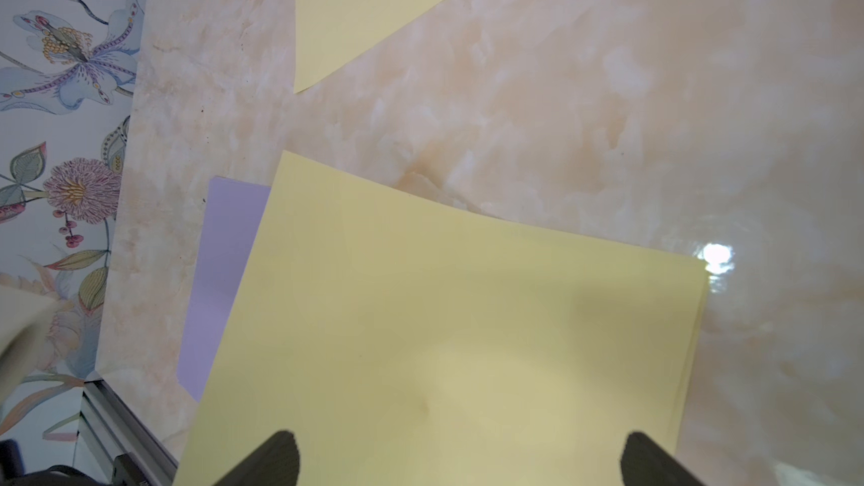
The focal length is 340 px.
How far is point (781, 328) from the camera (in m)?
0.115
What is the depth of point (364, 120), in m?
0.236
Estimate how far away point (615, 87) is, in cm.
15.0
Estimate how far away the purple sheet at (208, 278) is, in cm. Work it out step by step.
True size: about 20.6 cm
Edges: (177, 375), (241, 181)
Apparent size = sqrt((241 - 177)^2 + (375 - 181)^2) = 204 px
Distance = focal length * true size / apparent size = 340 * 20.6 / 204 = 34.3 cm
